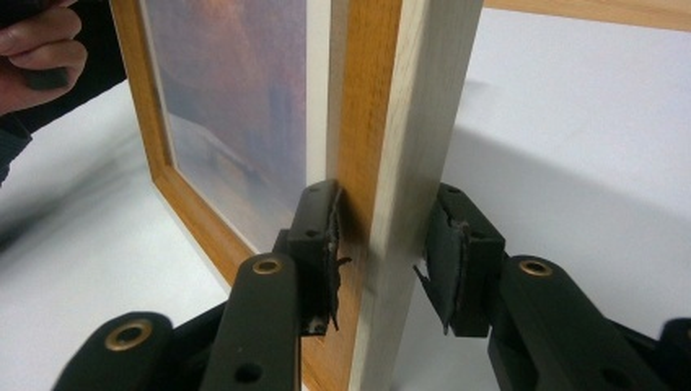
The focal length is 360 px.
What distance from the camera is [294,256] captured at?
0.075 metres

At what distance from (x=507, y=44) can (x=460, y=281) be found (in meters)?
0.293

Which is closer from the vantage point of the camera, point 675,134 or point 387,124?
point 387,124

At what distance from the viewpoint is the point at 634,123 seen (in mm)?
212

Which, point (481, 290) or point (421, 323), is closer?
point (481, 290)

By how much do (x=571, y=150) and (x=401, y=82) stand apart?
0.186 metres

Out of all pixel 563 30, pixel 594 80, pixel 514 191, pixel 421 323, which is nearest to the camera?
pixel 421 323

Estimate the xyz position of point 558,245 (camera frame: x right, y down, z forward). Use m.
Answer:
(0.107, 0.025, 0.177)

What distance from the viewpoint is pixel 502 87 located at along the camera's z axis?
267 millimetres

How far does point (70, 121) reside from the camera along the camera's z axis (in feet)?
1.465

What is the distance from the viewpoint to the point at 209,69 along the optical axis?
0.614 ft

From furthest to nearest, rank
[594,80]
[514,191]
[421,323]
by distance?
[594,80], [514,191], [421,323]

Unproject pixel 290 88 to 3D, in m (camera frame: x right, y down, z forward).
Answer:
(-0.019, -0.038, 0.125)

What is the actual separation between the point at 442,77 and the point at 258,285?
0.187 feet

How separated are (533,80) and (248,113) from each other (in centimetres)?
21.2

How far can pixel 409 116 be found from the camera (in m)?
0.074

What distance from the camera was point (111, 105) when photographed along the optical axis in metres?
0.447

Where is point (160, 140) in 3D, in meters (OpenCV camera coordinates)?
(-0.138, -0.041, 0.264)

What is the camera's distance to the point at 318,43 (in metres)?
0.091

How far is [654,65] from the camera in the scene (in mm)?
237

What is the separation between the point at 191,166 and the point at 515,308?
236 mm

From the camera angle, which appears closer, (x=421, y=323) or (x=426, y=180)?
(x=426, y=180)
